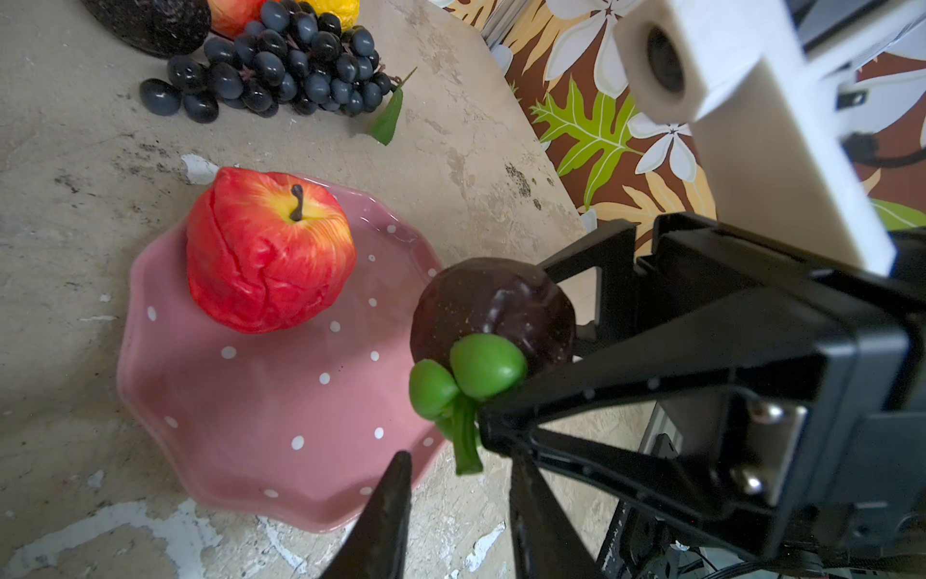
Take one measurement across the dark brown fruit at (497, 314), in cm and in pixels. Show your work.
True size ≈ 5.8 cm
Opposite edges: (416, 307), (575, 322)
Size in pixels = √((575 - 416)² + (322 - 307)²) = 160 px
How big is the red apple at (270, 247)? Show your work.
True size ≈ 7.3 cm
Opposite edges: (261, 333), (279, 173)
Size in pixels = √((279 - 261)² + (333 - 173)²) = 161 px
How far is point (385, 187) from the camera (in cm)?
29.9
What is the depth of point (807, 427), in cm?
6.9
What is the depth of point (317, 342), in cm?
19.5
